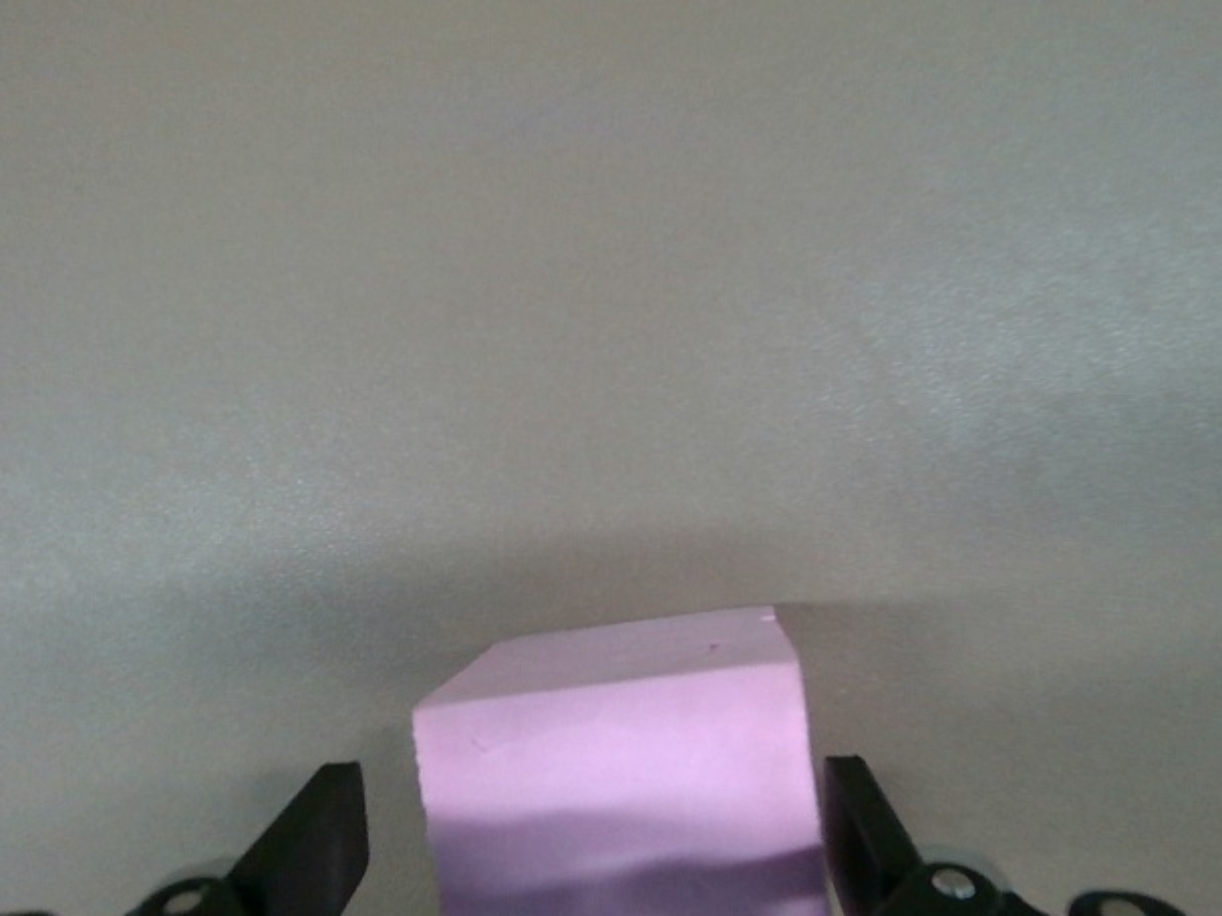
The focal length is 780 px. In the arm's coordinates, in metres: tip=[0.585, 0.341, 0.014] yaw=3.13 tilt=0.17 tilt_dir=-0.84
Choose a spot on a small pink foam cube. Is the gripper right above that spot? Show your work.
Small pink foam cube: pixel (619, 774)
Going straight down, the gripper lands at: (597, 769)
Offset right in the image ≈ 0.012 m
Offset up in the image ≈ 0.017 m
Image right, in the arm's axes = (cos(yaw), sin(yaw)) = (cos(3.13), sin(3.13)) = (-1.000, 0.012)
Image up, in the arm's axes = (-sin(yaw), cos(yaw)) = (-0.012, -1.000)
Move = offset right * image right + offset up * image up = 0.012 * (-1.000, 0.012) + 0.017 * (-0.012, -1.000) = (-0.012, -0.017) m
New position = tip + move = (0.585, 0.341) + (-0.012, -0.017) = (0.573, 0.324) m
Length of the move = sqrt((-0.012)^2 + (-0.017)^2) = 0.021 m
Lined up (within 0.02 m)? 0.021 >= 0.02, so no
